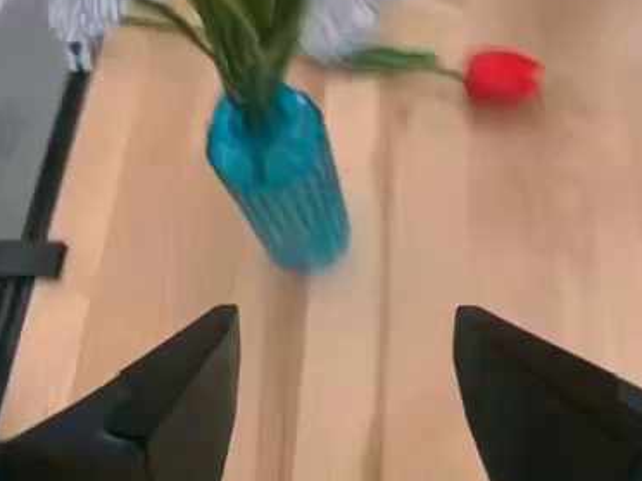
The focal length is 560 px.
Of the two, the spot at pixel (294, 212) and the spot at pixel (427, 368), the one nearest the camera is the spot at pixel (294, 212).
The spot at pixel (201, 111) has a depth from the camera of 38.9 cm.
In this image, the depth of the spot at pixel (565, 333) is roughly 30.3 cm.
